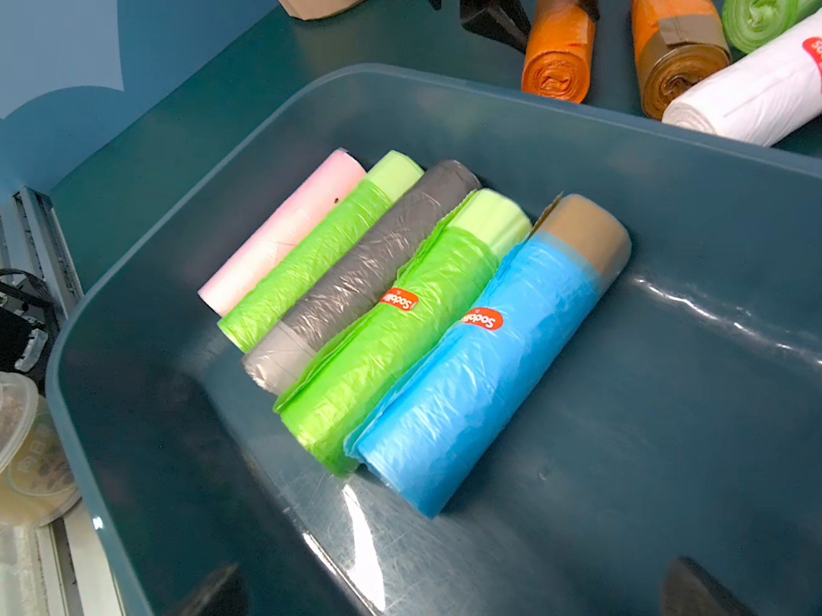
Prompt: From the camera's view, is it false that the grey roll near (363, 273) is to the left of the gripper?
Response: no

Prompt: A rope from the camera is just long enough to reach the blue roll near (421, 441). Would it reach the bright green roll near (392, 177) too?
Response: no

